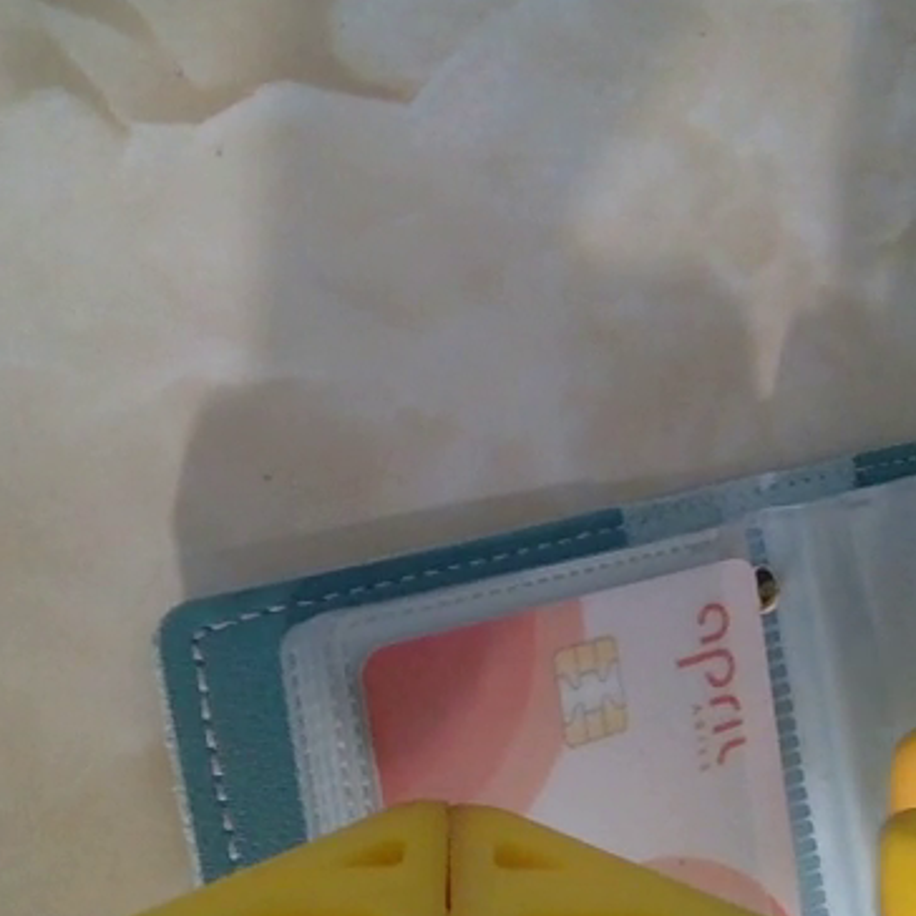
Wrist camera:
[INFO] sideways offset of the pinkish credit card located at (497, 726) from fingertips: right: 0.5 cm
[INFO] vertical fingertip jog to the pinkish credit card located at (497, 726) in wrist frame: up: 0.3 cm
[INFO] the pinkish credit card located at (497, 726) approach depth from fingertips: 1.6 cm
